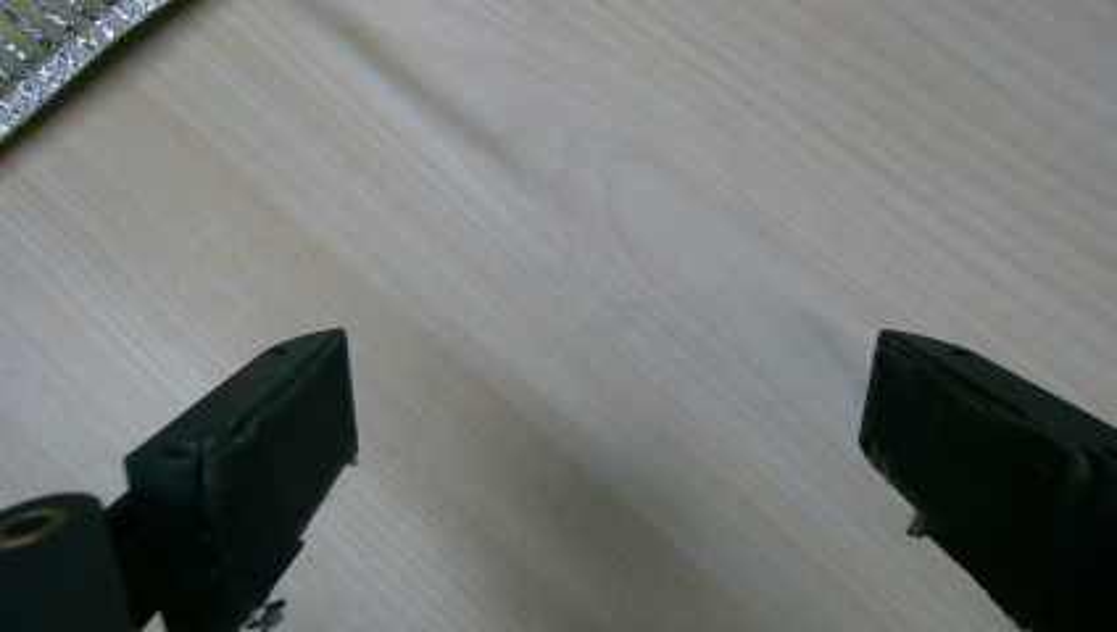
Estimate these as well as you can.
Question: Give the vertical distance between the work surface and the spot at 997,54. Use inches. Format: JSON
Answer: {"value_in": 0.0}

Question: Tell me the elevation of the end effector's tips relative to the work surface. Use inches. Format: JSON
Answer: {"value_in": 1.5}

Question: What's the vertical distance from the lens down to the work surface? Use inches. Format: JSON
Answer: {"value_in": 5.8}

